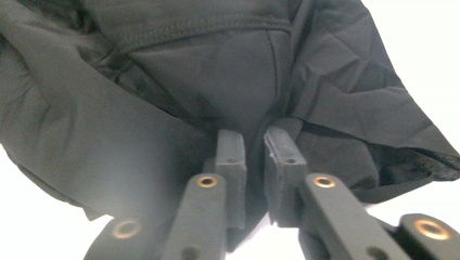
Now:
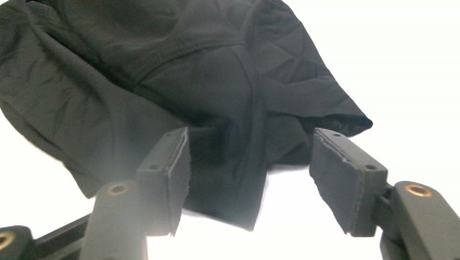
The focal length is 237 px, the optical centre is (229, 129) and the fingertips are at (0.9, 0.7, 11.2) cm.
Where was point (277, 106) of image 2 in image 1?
[333, 121]
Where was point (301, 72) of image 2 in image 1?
[367, 78]
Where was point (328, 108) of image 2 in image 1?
[403, 136]
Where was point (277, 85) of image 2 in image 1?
[336, 92]
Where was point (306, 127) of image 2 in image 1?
[376, 157]
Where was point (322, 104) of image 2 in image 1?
[395, 128]
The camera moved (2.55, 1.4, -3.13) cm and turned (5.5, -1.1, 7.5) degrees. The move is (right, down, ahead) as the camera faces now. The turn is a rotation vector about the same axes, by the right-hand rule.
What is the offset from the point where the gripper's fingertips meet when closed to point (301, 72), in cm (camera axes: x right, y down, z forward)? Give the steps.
Same point in image 1: (367, 78)
Lens distortion: small
With the camera's turn undone = (367, 78) rotated by (-5.5, 1.1, -7.5) degrees = (364, 83)
Parallax in x = 364 - 301 = 63 px
Pixels from centre = 364 - 229 = 135 px
Depth = (focal length * move right - pixels from centre * move ahead) / parallax = (237 * 2.55 - 135 * (-3.13)) / 63 = (604.35 - (-422.55)) / 63 = 1026.9 / 63 = 16.3 cm
Right of the camera = (x - centre x) * depth / focal length = (301 - 229) * 16.3 / 237 = 5.0 cm
Down from the camera = (y - centre y) * depth / focal length = (72 - 129) * 16.3 / 237 = -3.9 cm
Offset = (right, down, depth) - fingertips = (5.0, -3.9, 16.3) - (0.9, 0.7, 11.2) = (4.1, -4.6, 5.1) cm
Would the fingertips close on that exact spot? no
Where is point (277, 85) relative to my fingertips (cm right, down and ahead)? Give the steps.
Same point in image 1: (336, 92)
Lens distortion: small
With the camera's turn undone = (336, 92) rotated by (-5.5, 1.1, -7.5) degrees = (336, 101)
Parallax in x = 336 - 277 = 59 px
Pixels from centre = 336 - 229 = 107 px
Depth = (focal length * move right - pixels from centre * move ahead) / parallax = (237 * 2.55 - 107 * (-3.13)) / 59 = (604.35 - (-334.91)) / 59 = 939.26 / 59 = 15.9 cm
Right of the camera = (x - centre x) * depth / focal length = (277 - 229) * 15.9 / 237 = 3.2 cm
Down from the camera = (y - centre y) * depth / focal length = (85 - 129) * 15.9 / 237 = -3.0 cm
Offset = (right, down, depth) - fingertips = (3.2, -3.0, 15.9) - (0.9, 0.7, 11.2) = (2.3, -3.7, 4.7) cm
Would the fingertips close on that exact spot? no
